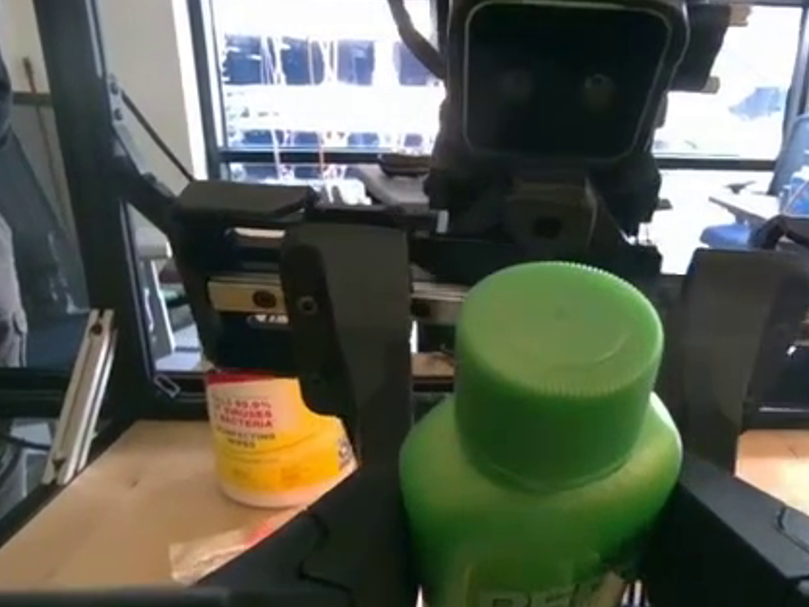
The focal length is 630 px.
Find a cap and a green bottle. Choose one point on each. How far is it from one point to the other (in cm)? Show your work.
Cap: pixel (558, 327), depth ≈ 6.7 cm
Green bottle: pixel (540, 459), depth ≈ 6.7 cm
Difference across the image ≈ 1.4 cm
Depth difference = 6.7 − 6.7 = 0.0 cm
Distance = √(difference across the image² + depth difference²) = √(1.4² + 0.0²) = 1.4 cm
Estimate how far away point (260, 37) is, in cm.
320.7
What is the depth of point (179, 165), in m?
0.58
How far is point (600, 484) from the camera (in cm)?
7.1
